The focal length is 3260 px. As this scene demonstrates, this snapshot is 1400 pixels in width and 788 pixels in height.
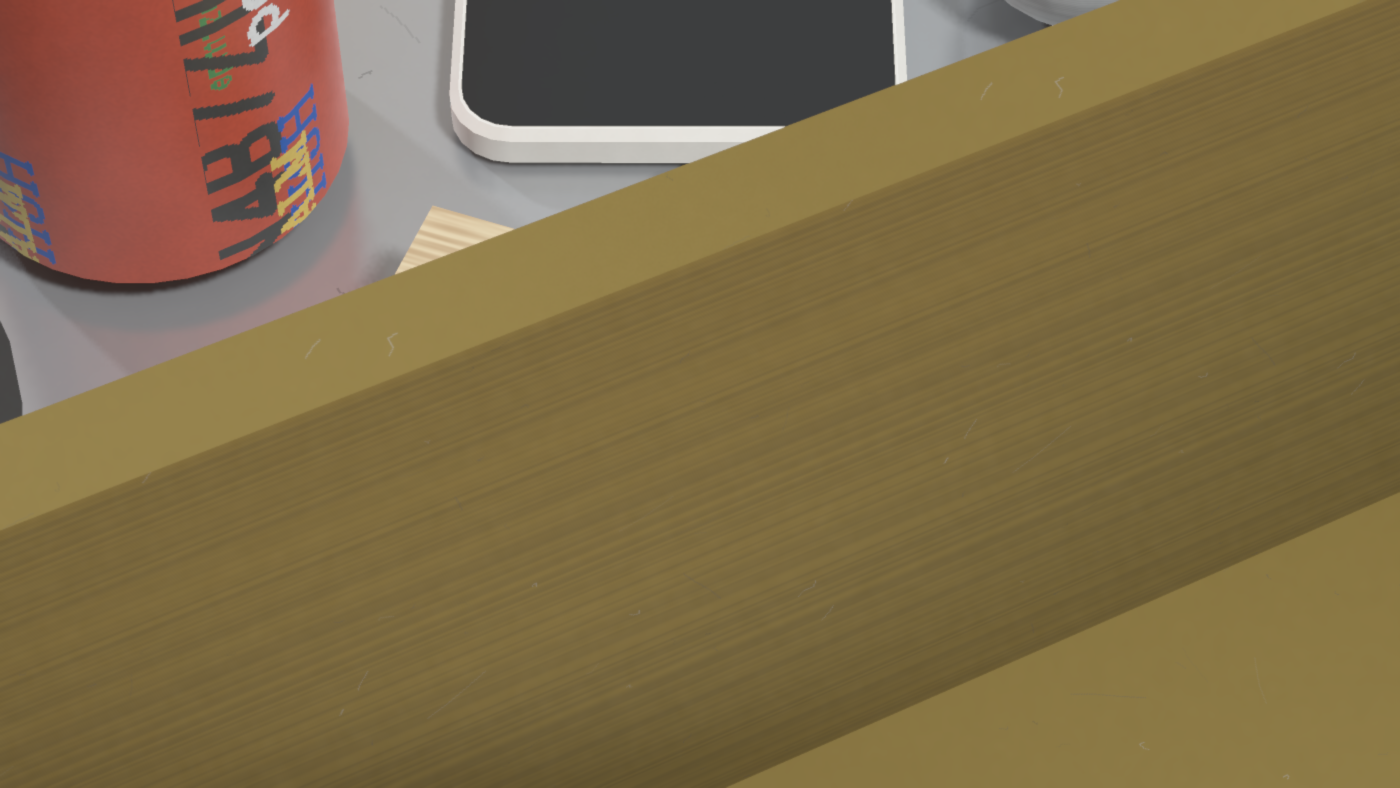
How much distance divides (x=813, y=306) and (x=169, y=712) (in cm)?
8.7

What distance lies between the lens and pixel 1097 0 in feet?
1.71

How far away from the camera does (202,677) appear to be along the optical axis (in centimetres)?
37.2

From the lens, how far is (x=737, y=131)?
20.40 inches

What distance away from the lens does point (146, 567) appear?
0.35m

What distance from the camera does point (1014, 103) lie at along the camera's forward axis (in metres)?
0.37

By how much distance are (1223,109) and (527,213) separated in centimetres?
16.1

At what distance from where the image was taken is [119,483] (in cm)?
33.9

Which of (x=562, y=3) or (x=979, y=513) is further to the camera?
(x=562, y=3)

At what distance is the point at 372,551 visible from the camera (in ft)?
1.21

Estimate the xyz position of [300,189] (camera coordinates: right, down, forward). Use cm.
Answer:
(-6.2, -3.2, 50.4)

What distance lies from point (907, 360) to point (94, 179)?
0.15 metres

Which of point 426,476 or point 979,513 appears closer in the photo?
point 426,476

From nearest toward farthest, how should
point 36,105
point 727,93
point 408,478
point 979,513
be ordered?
point 408,478
point 979,513
point 36,105
point 727,93

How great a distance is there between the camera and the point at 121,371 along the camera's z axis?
1.637ft

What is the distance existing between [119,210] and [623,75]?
0.284 ft

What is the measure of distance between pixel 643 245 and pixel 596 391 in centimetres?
1.9

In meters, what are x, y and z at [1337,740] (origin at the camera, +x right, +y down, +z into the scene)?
(0.089, 0.048, 0.456)

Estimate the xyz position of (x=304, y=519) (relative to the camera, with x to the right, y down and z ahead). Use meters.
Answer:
(-0.043, 0.014, 0.358)

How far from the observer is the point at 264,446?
0.34m

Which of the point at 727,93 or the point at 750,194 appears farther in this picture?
the point at 727,93

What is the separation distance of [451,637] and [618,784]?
0.06 m

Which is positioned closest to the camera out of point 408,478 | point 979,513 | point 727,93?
point 408,478
